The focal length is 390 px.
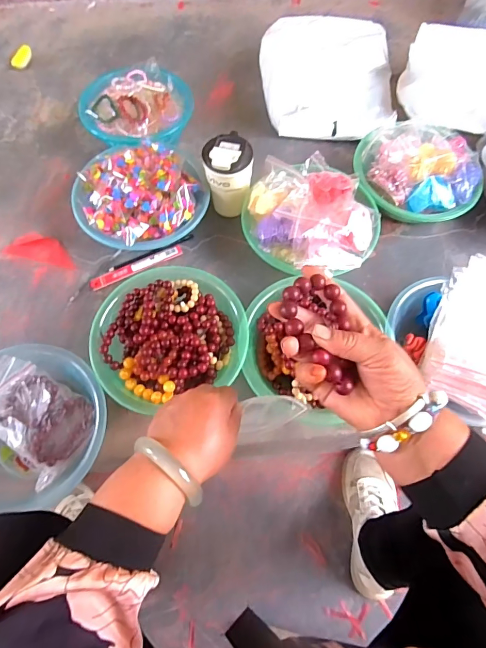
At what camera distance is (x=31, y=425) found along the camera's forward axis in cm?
56.3

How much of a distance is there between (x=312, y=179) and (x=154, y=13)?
0.768 m

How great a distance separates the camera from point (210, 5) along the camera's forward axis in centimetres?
103.3

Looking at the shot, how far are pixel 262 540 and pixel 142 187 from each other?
0.669m

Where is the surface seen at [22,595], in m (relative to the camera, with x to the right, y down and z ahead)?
(-0.142, 0.174, 0.253)

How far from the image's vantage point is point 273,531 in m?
0.734

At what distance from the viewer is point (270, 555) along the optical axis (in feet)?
2.350

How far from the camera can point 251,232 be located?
681mm

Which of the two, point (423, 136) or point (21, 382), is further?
point (423, 136)

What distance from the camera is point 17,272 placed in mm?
724

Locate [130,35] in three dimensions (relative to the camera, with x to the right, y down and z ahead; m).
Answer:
(-0.293, -0.749, 1.020)

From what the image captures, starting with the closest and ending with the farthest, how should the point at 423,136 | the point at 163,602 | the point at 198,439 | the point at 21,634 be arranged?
the point at 21,634 → the point at 198,439 → the point at 163,602 → the point at 423,136

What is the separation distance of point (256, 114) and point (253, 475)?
30.70 inches

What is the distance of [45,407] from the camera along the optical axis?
575 millimetres

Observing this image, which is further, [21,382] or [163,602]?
[163,602]

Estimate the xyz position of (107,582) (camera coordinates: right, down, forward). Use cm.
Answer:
(-8.9, 16.9, 25.7)

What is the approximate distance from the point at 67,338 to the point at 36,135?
1.636ft

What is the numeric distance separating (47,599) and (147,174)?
0.607 m

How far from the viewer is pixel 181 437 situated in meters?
0.332

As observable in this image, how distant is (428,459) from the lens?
11.44 inches

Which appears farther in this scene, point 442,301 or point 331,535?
point 331,535

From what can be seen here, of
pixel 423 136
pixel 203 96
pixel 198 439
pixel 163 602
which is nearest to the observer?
pixel 198 439

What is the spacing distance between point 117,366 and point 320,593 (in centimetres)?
53.5
